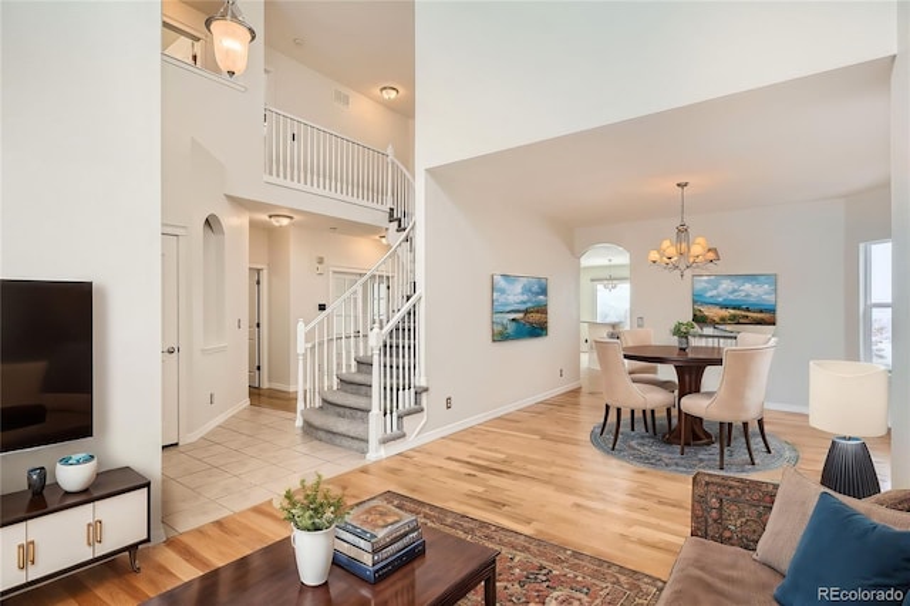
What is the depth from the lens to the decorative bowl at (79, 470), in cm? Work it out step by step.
Edges: (54, 472), (97, 472)
Actual size parallel to the image plane ≈ 20.9 cm
Size in pixels = 97 − 54 = 43 px
Focal length ≈ 470 px
Depth = focal length × actual size / size in pixels = 470 × 20.9 / 43 = 228.4 cm
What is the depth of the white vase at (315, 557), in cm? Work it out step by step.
Edges: (312, 531), (312, 587)
Actual size parallel to the image plane ≈ 18.9 cm
Size in pixels = 587 − 531 = 56 px
Depth = focal length × actual size / size in pixels = 470 × 18.9 / 56 = 158.6 cm
